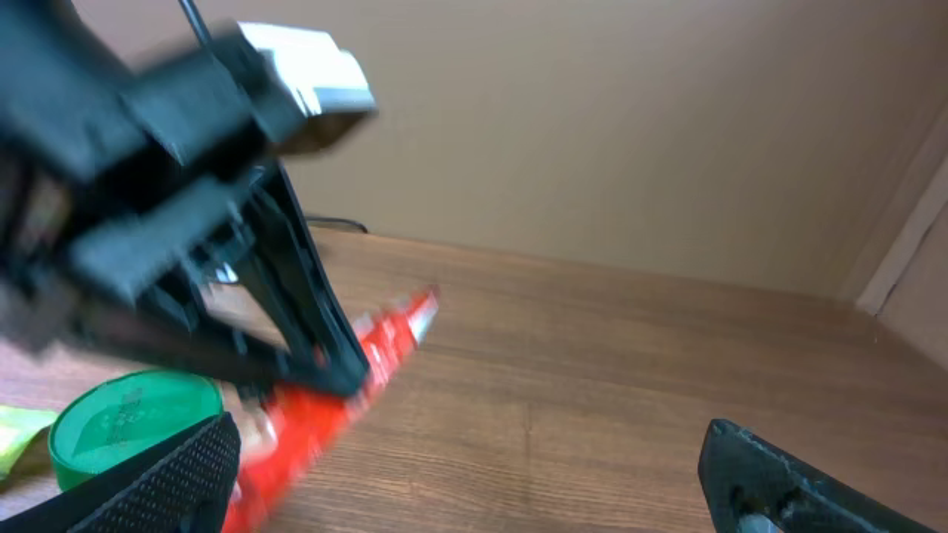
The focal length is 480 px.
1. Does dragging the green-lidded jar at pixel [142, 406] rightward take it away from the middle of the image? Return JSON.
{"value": "no"}
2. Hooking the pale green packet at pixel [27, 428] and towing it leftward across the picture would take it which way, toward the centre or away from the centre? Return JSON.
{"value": "away from the centre"}
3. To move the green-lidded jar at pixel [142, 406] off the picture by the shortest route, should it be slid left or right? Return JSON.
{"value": "left"}
